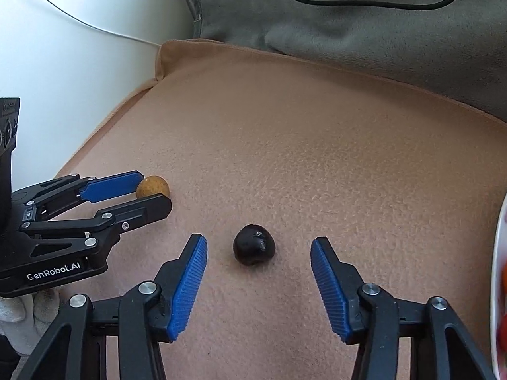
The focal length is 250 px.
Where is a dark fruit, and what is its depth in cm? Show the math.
Position in the image: (253, 244)
Endpoints: (233, 249), (273, 238)
Size in the image = √((273 - 233)² + (249 - 238)²) = 41 px
Actual size ≈ 2.4 cm
Depth = focal length × actual size / size in the image = 250 × 2.4 / 41 = 14.6 cm
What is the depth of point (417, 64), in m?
0.152
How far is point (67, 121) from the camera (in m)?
0.245
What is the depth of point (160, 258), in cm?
16.1
